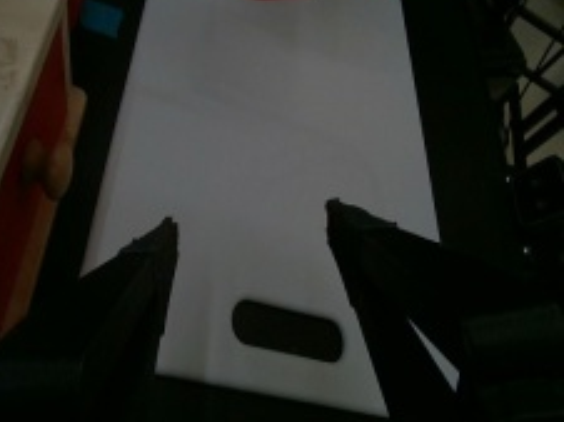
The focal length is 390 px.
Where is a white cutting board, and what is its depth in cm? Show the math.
Location: (238, 121)
Edges: (121, 117), (429, 191)
Size in pixels = sqrt((429 - 121)^2 + (191 - 117)^2) = 317 px
True size: about 27.8 cm
Distance from the camera = focal length * true size / size in pixels = 390 * 27.8 / 317 = 34.2 cm
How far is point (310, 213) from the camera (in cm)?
31.3
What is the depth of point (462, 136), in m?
0.417
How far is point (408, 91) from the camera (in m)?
0.415
